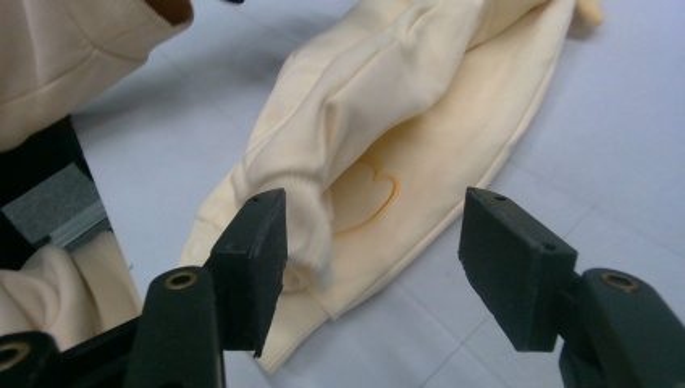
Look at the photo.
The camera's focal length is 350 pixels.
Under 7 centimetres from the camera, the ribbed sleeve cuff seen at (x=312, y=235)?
no
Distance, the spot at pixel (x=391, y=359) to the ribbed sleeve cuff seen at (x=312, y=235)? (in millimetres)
66 millimetres
